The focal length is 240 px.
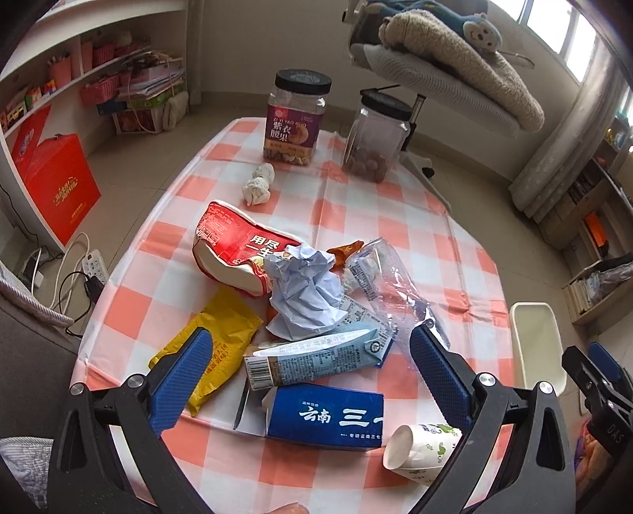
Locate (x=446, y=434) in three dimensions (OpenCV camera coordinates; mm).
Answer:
(136, 174, 172)

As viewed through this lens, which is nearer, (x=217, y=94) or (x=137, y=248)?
(x=137, y=248)

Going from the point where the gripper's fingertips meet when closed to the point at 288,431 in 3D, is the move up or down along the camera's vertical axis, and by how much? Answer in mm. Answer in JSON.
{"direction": "down", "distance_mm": 109}

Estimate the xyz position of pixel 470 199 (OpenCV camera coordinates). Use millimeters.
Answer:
(805, -315, 1019)

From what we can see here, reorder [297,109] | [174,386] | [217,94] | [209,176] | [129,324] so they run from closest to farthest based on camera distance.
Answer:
1. [174,386]
2. [129,324]
3. [297,109]
4. [209,176]
5. [217,94]

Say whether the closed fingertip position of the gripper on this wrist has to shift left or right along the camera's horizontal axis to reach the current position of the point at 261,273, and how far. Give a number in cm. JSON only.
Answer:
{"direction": "left", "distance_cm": 4.8}

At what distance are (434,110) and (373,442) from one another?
4.649 feet

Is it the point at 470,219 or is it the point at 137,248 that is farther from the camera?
the point at 470,219

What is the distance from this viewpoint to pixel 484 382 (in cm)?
6.0

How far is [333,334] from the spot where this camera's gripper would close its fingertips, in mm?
83

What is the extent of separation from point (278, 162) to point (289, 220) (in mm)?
149

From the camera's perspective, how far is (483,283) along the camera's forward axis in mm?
359

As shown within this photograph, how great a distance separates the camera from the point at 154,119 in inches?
32.81

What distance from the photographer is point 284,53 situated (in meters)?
0.864

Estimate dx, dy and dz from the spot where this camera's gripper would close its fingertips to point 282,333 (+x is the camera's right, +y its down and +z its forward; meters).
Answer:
(-0.027, 0.033, 0.090)

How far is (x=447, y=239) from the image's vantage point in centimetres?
39.7

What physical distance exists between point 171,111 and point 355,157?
0.994 m

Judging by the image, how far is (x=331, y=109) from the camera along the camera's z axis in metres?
1.118

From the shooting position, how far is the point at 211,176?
0.381 m

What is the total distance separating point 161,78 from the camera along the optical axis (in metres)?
0.695

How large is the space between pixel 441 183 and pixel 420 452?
45.86 inches

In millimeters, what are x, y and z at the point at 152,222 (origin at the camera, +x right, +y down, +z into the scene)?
(-238, -60, 306)

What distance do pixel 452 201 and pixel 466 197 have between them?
0.543 feet

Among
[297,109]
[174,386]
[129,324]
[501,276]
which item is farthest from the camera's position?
[501,276]

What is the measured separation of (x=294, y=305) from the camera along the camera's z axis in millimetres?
225

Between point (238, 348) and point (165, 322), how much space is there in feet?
0.312

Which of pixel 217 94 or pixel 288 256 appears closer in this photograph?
pixel 288 256
